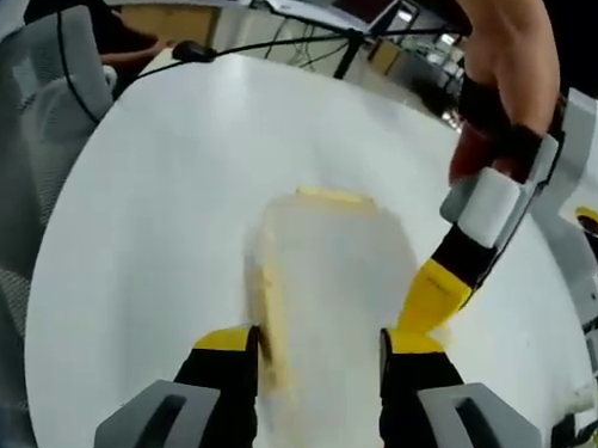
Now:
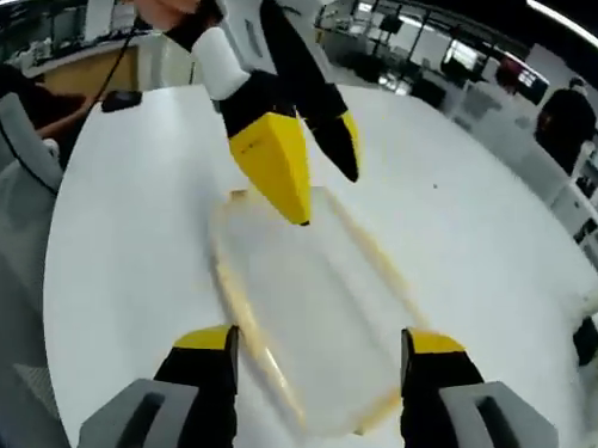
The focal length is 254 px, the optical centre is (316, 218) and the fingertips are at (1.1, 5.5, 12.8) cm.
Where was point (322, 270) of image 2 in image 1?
[368, 299]
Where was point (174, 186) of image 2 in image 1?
[231, 162]
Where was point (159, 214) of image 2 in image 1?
[205, 184]
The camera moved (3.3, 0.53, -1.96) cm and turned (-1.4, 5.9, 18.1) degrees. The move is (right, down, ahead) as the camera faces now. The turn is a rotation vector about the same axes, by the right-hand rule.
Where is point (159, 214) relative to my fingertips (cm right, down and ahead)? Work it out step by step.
Match in image 1: (205, 184)
Lens distortion: too large to triangulate
Depth ≈ 23.5 cm
Right of the camera ≈ -17.0 cm
Down from the camera ≈ -0.4 cm
From the fingertips = (right, down, depth) − fingertips = (-17.0, -0.4, 23.5) − (1.1, 5.5, 12.8) = (-18.1, -5.9, 10.7) cm
Would the fingertips close on that exact spot? no
